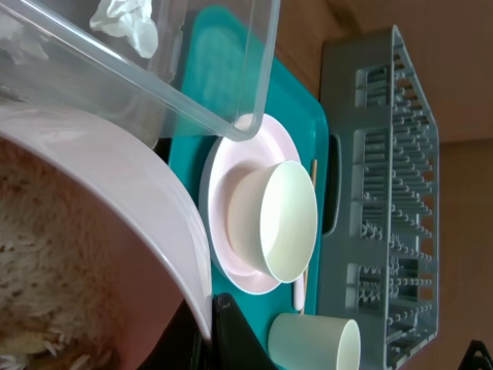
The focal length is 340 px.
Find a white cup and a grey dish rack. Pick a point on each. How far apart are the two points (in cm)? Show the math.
White cup: pixel (313, 340), depth ≈ 34.7 cm
Grey dish rack: pixel (379, 241), depth ≈ 43.4 cm
Gap across the image ≈ 14.4 cm
Depth gap = 43.4 − 34.7 = 8.7 cm
Distance = √(gap across the image² + depth gap²) = √(14.4² + 8.7²) = 16.8 cm
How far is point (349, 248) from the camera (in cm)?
45.4
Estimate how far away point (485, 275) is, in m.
0.922
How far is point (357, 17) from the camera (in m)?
0.578
